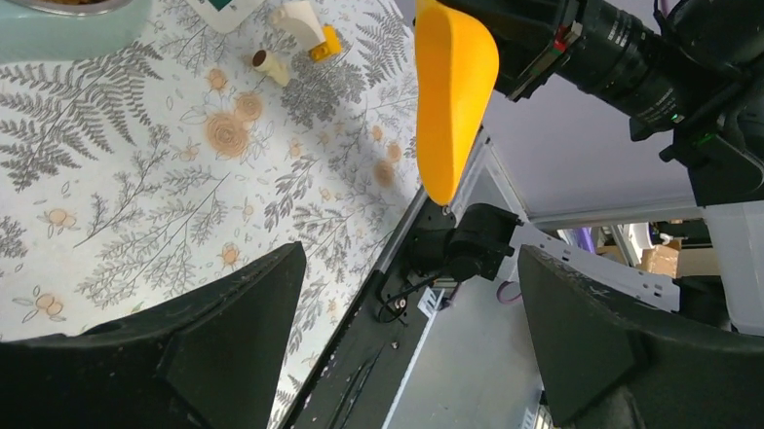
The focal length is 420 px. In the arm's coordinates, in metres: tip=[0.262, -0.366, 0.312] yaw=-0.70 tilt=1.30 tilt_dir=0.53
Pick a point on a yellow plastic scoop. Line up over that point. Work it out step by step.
Yellow plastic scoop: pixel (457, 54)
Where the gripper would land: (131, 285)
Offset right in the image: about 0.055 m
Offset up in the image: about 0.115 m
Image right, in the arm's axes = (cos(yaw), sin(yaw)) = (cos(-0.70), sin(-0.70)) = (0.765, -0.644)
Image up, in the arm's axes = (-sin(yaw), cos(yaw)) = (0.644, 0.765)
Move = offset right * image right + offset up * image up = 0.055 * (0.765, -0.644) + 0.115 * (0.644, 0.765) = (0.116, 0.053) m
Target = tip + move = (0.262, -0.366) + (0.116, 0.053) = (0.378, -0.313) m
Length of the move = sqrt(0.116^2 + 0.053^2) = 0.128 m
Already lined up (within 0.02 m)? 0.128 >= 0.02, so no
